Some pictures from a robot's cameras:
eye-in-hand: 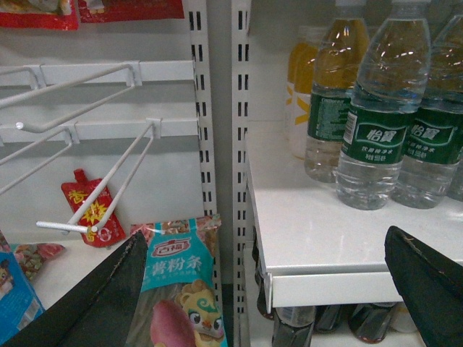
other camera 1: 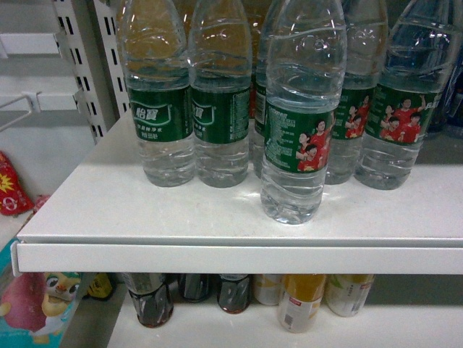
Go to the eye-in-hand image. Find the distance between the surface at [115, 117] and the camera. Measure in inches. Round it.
20
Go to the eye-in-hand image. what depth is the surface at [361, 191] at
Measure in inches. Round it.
13
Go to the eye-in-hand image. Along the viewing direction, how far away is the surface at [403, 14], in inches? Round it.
10
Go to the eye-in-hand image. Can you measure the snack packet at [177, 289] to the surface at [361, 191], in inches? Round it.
13
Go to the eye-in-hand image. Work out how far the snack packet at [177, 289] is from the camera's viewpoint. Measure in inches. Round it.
19
